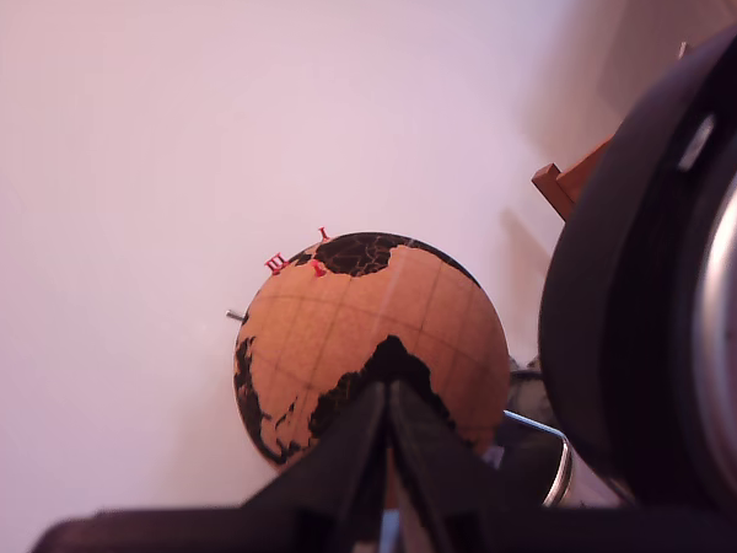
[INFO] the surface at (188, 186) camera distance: 55 centimeters
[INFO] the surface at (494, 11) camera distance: 86 centimeters
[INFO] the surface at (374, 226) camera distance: 65 centimeters
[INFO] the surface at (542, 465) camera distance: 50 centimeters
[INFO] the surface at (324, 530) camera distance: 7 centimeters
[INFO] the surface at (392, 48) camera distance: 73 centimeters
